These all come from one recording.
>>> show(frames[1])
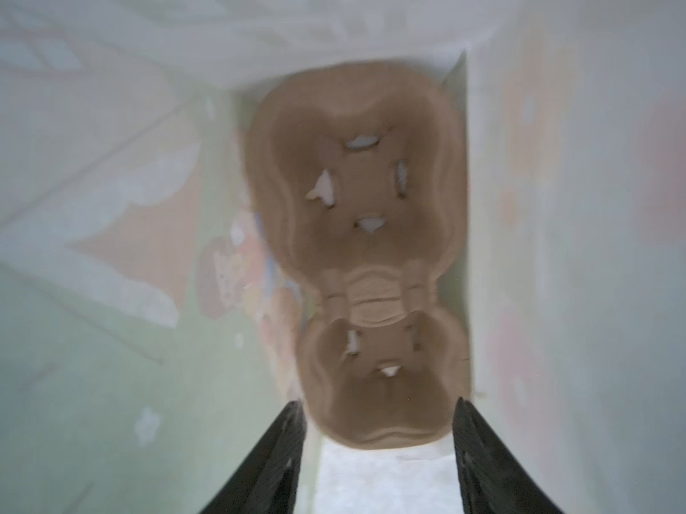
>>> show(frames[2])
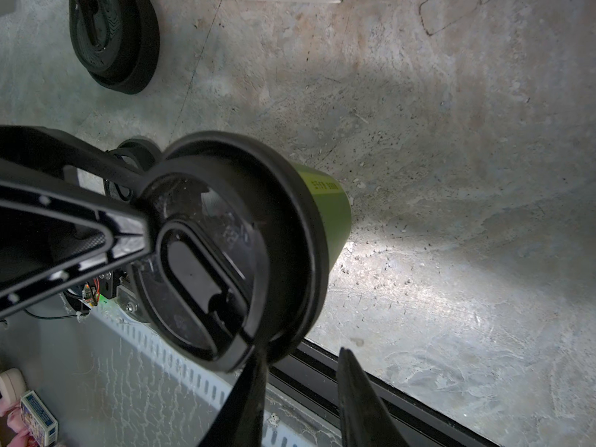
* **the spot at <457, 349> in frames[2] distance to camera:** 16.9cm
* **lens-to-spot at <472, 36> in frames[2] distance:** 13.9cm
